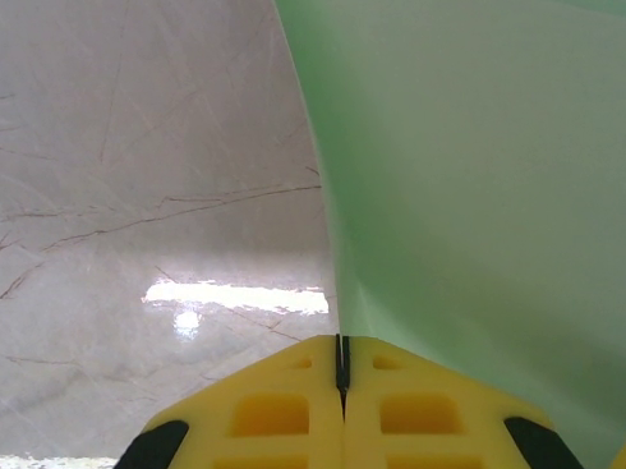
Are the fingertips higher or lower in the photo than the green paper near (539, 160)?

In the photo, the fingertips appear lower than the green paper near (539, 160).

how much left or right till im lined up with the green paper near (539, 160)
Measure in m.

It's 0.04 m to the right.

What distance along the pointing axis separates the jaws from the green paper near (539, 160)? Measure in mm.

Approx. 36 mm.

